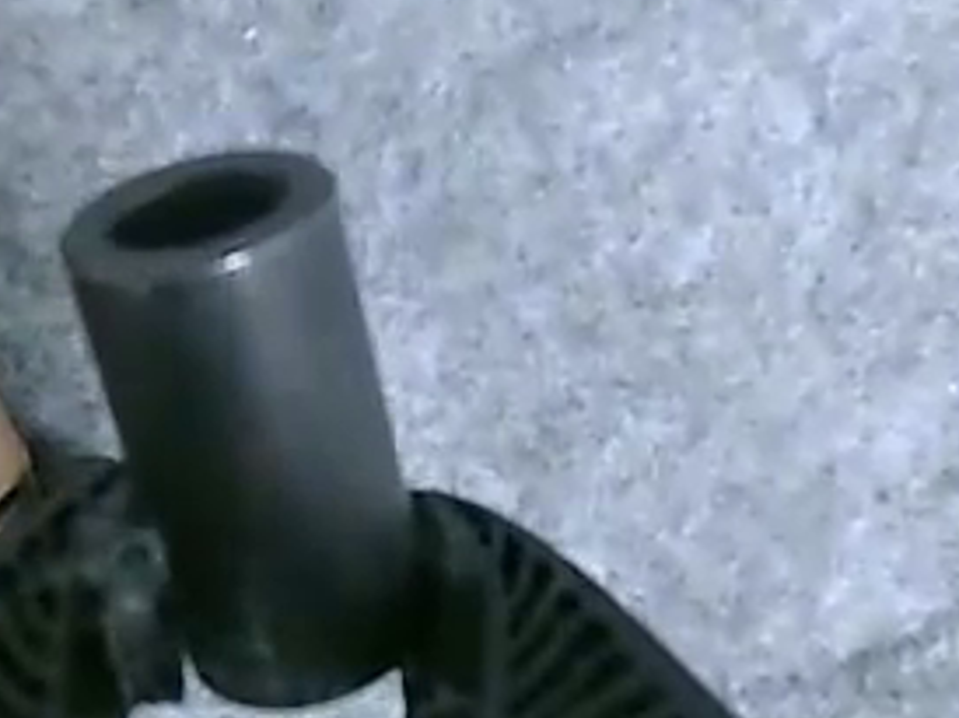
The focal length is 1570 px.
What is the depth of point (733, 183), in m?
0.167
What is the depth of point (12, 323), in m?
0.175
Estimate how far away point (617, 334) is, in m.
0.169
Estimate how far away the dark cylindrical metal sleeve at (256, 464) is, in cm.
11.1
